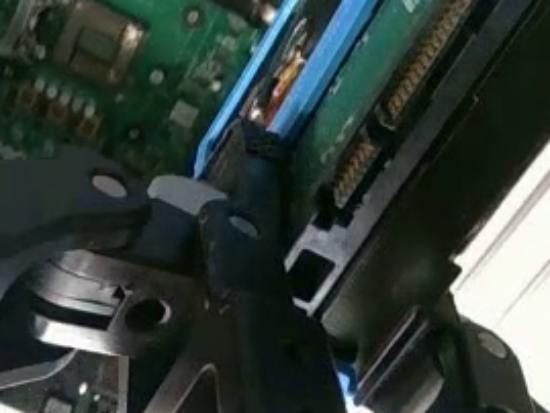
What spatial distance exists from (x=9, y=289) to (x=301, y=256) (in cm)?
5.1

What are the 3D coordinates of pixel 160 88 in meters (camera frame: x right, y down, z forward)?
(-0.063, -0.064, 0.448)

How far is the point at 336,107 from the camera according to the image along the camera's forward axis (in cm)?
15.0

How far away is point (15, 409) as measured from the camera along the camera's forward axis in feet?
1.16

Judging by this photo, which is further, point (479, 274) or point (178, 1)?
point (479, 274)

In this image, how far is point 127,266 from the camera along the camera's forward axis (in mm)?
112

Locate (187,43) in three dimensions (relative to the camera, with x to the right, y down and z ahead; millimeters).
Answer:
(-47, -86, 437)

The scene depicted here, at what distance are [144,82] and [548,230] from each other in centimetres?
26.4

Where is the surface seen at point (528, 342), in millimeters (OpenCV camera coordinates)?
(173, 93, 551)

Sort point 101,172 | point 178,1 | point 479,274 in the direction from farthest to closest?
point 479,274 → point 178,1 → point 101,172

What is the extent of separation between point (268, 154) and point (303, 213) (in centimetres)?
2.1

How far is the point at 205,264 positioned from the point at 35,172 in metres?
0.03

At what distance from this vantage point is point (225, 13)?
43.0 centimetres

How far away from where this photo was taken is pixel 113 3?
0.43 meters

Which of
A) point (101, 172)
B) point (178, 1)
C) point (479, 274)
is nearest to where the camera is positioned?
point (101, 172)

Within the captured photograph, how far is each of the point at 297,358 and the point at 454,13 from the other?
61mm

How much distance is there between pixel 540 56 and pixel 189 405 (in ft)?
0.23

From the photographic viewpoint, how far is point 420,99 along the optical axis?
0.12 m

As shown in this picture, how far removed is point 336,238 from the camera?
0.436ft

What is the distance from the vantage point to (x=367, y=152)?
129 millimetres

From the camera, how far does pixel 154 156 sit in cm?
46.7

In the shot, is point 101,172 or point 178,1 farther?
point 178,1

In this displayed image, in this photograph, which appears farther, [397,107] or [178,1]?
[178,1]
